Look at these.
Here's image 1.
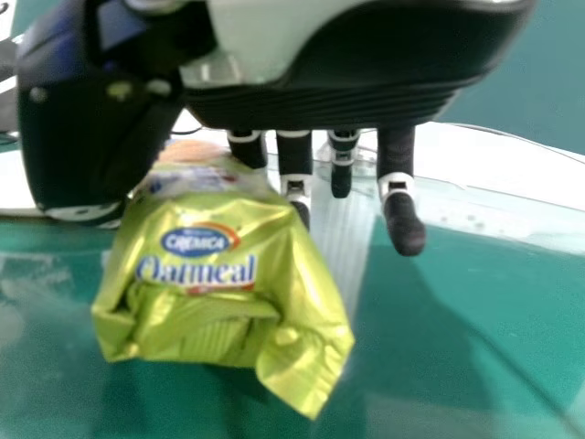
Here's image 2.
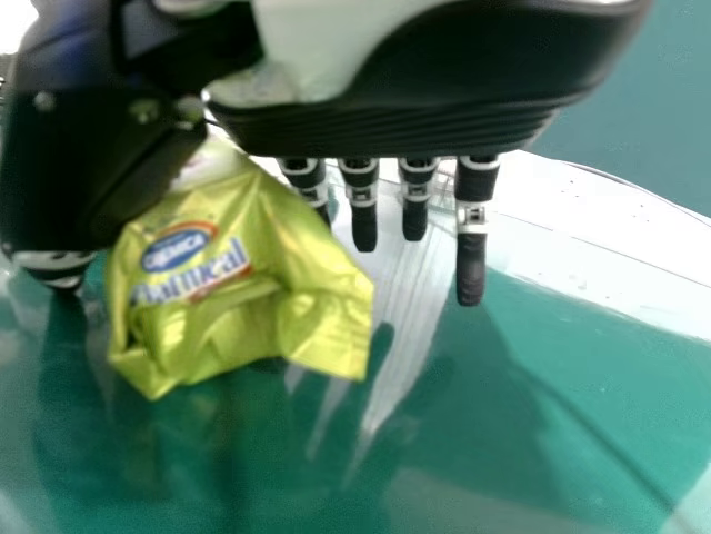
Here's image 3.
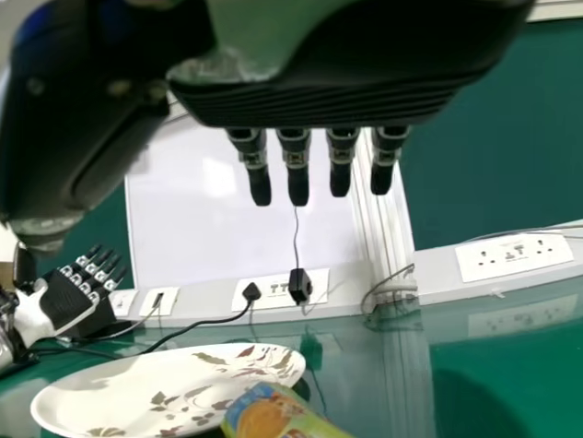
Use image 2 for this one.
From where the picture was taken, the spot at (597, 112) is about 568 mm away.
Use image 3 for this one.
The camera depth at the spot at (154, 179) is 899 mm.
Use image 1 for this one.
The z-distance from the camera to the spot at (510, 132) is 580 mm.
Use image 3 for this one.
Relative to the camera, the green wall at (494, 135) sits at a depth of 617 mm.
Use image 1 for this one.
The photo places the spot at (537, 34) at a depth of 506 mm.
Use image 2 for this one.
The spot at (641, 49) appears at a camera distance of 518 mm.
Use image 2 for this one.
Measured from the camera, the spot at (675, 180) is 558 mm away.
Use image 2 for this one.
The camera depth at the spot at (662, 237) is 529 mm.
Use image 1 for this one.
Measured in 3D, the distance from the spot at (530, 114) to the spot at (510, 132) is 53 mm.
